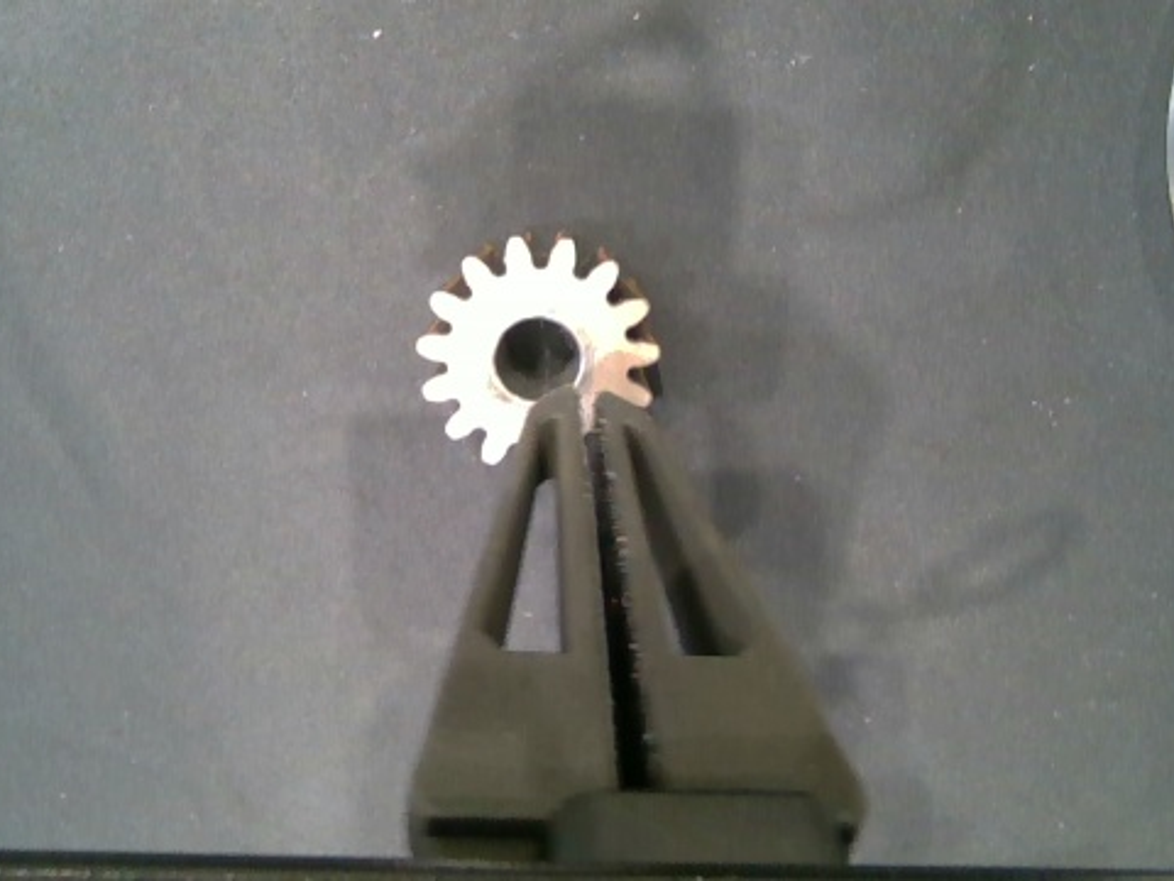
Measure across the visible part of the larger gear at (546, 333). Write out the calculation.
Actual span ≈ 4.2 cm
Endpoints: (428, 379), (639, 299)
Span in the image = √((639 − 428)² + (379 − 299)²) = 226 px
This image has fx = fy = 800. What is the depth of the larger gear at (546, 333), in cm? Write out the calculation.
Distance = focal length × actual span ÷ span in the image = 800 × 4.2 ÷ 226 = 14.9 cm
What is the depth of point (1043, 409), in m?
0.17
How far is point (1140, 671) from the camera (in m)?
0.18
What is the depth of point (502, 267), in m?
0.16
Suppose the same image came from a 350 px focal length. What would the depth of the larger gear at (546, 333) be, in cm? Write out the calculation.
Distance = focal length × actual span ÷ span in the image = 350 × 4.2 ÷ 226 = 6.5 cm
